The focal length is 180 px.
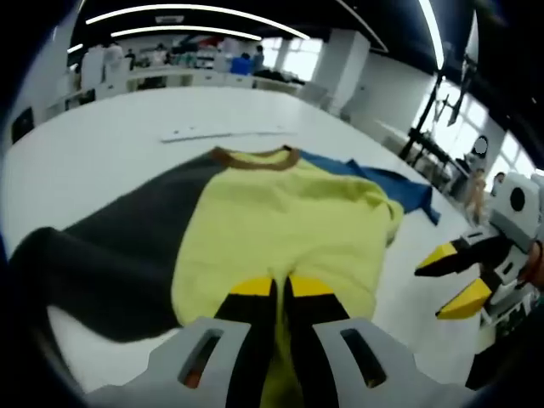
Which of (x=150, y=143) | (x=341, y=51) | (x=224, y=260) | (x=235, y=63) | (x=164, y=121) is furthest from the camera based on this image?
(x=341, y=51)

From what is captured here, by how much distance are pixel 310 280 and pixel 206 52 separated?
5.91 meters

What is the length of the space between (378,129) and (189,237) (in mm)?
2352

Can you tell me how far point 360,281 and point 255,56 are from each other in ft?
15.97

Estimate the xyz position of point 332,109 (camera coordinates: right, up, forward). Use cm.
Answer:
(117.7, 199.0, 348.4)

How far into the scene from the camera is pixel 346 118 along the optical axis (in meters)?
3.13

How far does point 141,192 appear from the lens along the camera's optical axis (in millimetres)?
142

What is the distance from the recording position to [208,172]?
18.7 cm

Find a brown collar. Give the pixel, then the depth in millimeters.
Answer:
[255,158], 234 millimeters

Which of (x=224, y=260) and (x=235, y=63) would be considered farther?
(x=235, y=63)

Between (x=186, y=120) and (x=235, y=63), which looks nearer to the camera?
(x=186, y=120)

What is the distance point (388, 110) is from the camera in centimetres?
341.0

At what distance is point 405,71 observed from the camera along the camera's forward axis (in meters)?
2.74

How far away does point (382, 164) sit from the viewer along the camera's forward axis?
42.7cm

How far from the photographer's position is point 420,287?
0.468ft

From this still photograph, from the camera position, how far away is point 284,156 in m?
0.26

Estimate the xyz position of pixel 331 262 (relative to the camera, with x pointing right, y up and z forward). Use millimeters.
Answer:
(37, -45, 121)

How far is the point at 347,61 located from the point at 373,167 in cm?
415.2

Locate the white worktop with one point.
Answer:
(127, 136)
